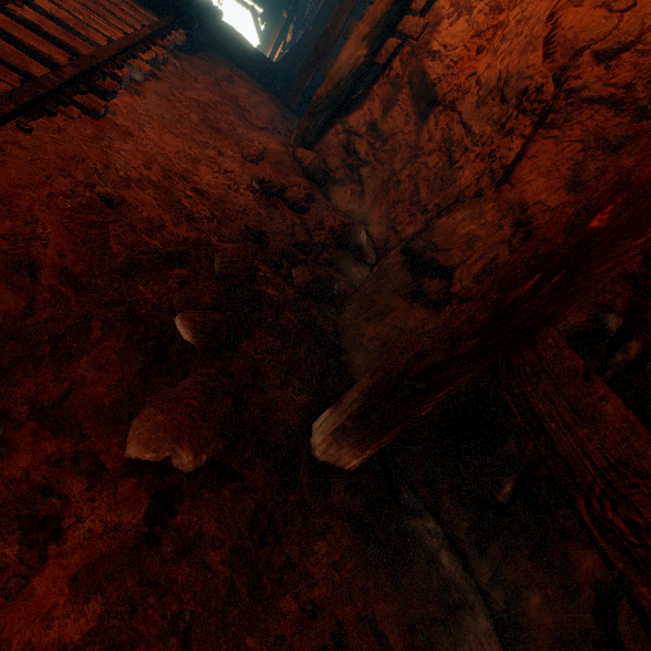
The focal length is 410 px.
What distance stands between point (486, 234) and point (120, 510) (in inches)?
86.2

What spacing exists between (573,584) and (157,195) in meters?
2.50

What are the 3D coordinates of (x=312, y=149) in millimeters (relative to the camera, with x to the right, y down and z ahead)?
(-152, -1947, 4431)

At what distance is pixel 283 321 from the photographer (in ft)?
7.75

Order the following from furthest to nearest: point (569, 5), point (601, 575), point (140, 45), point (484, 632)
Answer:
point (140, 45) > point (569, 5) > point (484, 632) > point (601, 575)

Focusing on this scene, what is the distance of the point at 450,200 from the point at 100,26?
10.8ft

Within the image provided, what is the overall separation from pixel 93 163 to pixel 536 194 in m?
2.25

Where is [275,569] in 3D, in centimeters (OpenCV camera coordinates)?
(-17, 81, 141)

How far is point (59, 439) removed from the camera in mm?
1278

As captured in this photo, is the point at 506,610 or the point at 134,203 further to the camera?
the point at 134,203

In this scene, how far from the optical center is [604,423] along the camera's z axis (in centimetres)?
113

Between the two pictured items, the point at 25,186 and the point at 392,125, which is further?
the point at 392,125

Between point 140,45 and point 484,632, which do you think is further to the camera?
point 140,45

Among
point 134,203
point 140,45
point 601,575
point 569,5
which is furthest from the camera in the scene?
point 140,45

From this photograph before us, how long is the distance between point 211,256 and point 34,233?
2.93ft

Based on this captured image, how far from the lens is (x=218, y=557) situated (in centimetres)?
130

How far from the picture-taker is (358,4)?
302 inches

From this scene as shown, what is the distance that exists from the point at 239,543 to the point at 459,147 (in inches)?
120

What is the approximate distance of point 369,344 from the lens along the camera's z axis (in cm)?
251

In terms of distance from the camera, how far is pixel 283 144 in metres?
4.39

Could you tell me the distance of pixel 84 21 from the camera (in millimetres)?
3186

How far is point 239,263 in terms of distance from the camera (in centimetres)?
217

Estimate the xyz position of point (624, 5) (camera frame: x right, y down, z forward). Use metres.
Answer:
(1.48, -1.59, 2.07)
